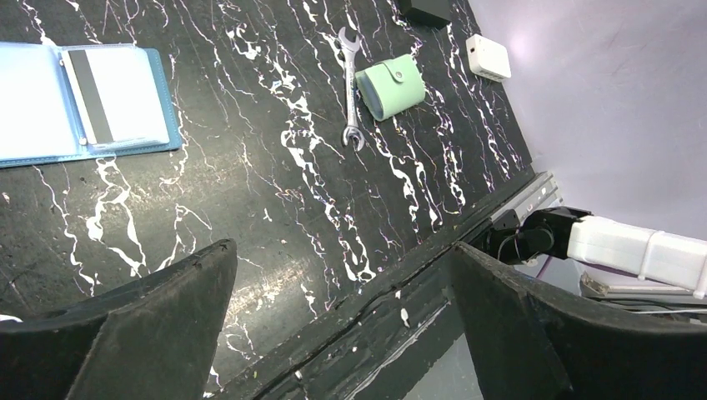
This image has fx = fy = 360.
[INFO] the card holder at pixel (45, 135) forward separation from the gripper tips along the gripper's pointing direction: 15cm
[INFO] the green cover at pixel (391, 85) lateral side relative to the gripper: right
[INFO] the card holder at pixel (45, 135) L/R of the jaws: left
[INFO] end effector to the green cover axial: 37cm
